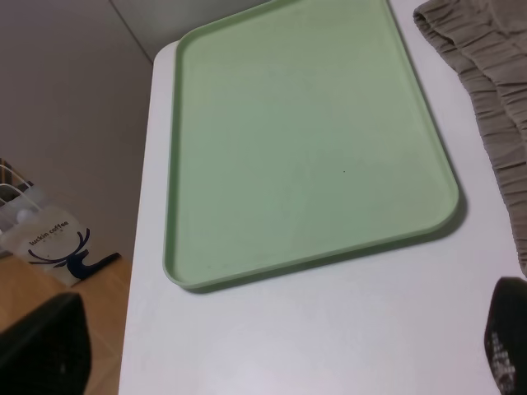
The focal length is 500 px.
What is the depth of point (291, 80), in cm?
51.3
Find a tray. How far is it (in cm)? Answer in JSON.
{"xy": [308, 158], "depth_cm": 44.7}
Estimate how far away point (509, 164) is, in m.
0.382
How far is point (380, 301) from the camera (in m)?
0.357
